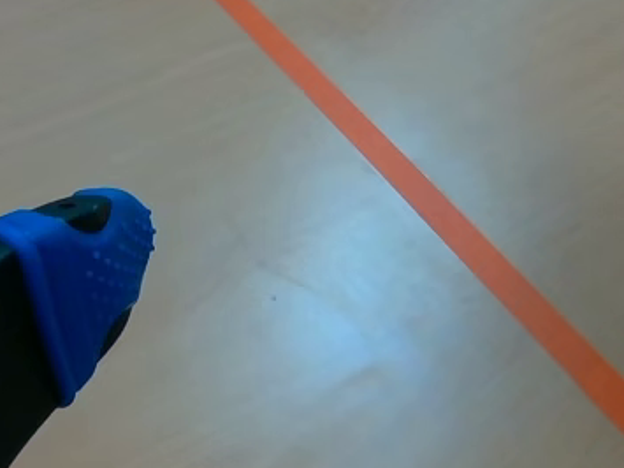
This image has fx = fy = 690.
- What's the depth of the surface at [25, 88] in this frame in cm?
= 43.4
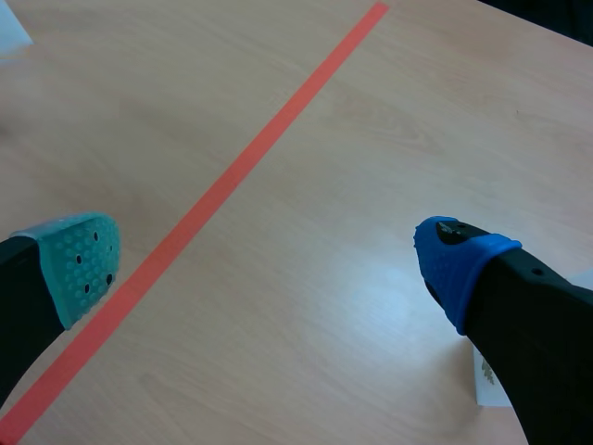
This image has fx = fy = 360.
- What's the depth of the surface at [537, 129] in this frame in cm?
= 41.9
